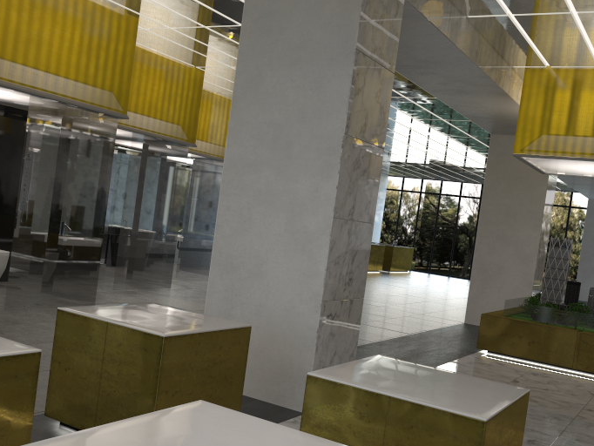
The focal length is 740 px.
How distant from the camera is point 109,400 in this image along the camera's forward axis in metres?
6.48

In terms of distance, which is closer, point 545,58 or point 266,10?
point 266,10

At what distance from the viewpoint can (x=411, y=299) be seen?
27539 millimetres

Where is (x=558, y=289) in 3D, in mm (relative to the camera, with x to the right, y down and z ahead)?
(5743, 1500, 17918)

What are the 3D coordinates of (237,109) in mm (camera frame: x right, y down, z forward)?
(-779, -1472, 9654)

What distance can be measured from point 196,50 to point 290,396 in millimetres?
10402

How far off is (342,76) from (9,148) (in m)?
9.63

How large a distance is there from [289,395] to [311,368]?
462 millimetres

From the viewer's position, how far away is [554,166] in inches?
684

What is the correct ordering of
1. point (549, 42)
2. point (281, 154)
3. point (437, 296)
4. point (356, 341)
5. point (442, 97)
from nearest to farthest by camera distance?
point (281, 154) → point (356, 341) → point (549, 42) → point (442, 97) → point (437, 296)

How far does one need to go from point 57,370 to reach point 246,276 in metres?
3.22

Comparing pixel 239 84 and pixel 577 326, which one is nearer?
pixel 239 84

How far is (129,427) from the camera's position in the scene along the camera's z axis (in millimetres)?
3591

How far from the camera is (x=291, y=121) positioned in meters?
9.31

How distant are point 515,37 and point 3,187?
35.0 ft

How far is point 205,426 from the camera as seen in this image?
384 centimetres

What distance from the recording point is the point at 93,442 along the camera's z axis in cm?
327

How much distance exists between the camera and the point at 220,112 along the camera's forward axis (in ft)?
77.6

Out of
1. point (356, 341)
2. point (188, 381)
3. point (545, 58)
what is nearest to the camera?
point (188, 381)

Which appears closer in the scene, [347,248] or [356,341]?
[347,248]

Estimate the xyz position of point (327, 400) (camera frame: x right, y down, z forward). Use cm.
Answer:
(21, 131, 559)

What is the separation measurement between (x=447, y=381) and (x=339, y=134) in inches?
146

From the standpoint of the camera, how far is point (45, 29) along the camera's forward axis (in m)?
12.5
